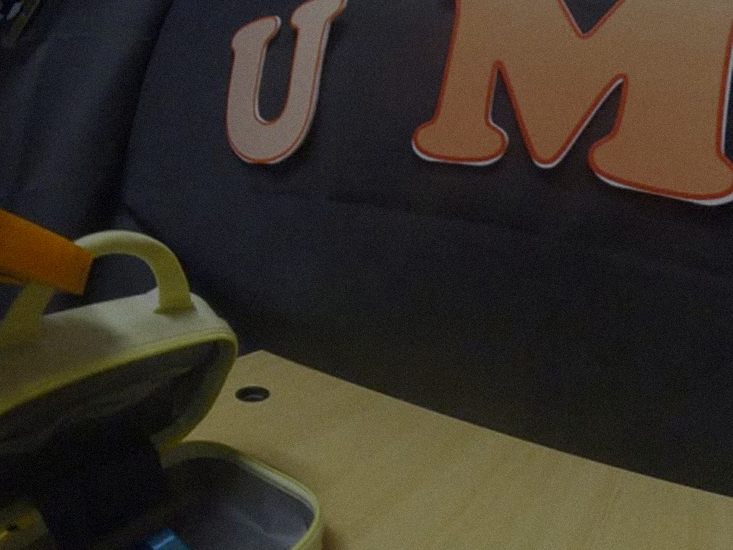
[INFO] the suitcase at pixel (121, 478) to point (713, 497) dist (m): 0.658
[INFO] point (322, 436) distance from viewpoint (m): 0.619
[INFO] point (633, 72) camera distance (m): 0.420
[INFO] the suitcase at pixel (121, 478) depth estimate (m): 0.386
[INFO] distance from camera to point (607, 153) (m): 0.450
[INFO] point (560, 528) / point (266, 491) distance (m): 0.300
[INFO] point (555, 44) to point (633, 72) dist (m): 0.095
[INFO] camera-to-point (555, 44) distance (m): 0.468
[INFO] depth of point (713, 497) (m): 0.438
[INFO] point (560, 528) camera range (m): 0.419
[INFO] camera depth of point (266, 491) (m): 0.425
